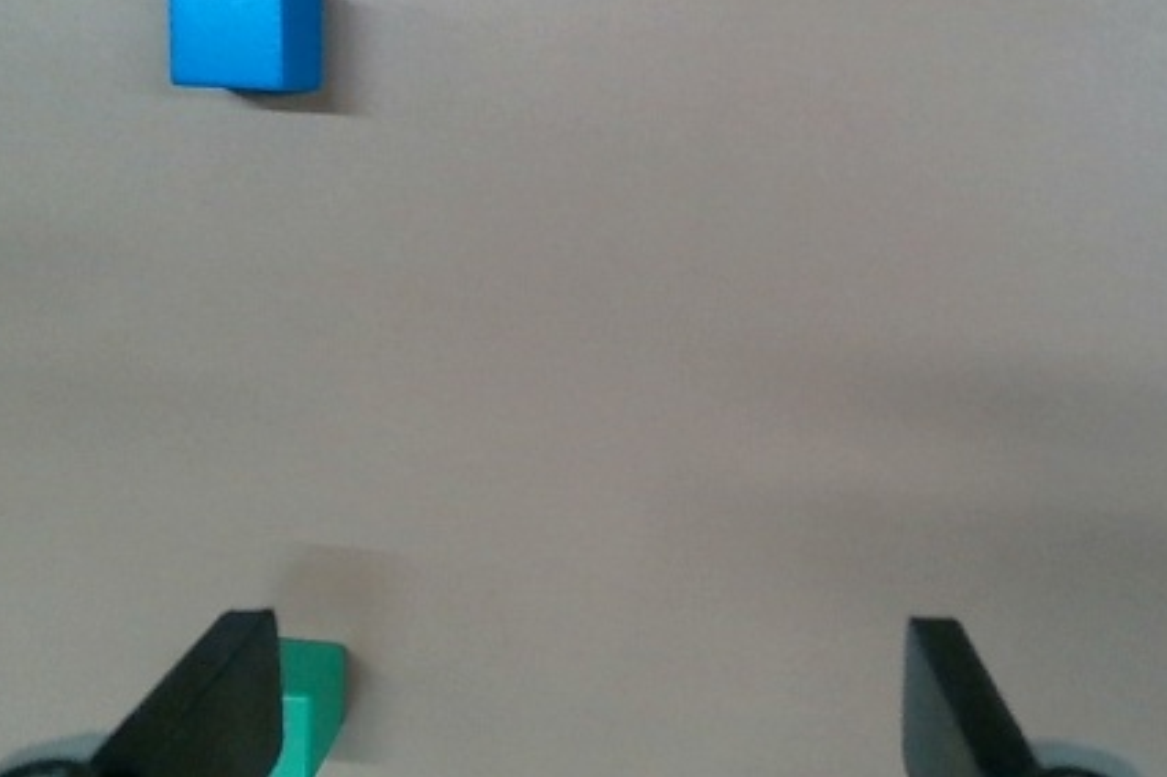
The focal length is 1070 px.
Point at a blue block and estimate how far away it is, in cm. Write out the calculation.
Location: (243, 26)
Endpoints: (171, 30), (322, 30)
Apparent size = 322 - 171 = 151 px
Real size: about 6.4 cm
Distance from the camera = focal length * real size / apparent size = 1070 * 6.4 / 151 = 45.4 cm
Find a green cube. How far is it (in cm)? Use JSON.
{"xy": [311, 663], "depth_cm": 52.6}
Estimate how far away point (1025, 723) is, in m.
0.550
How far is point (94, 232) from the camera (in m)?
0.514
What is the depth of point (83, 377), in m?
0.525
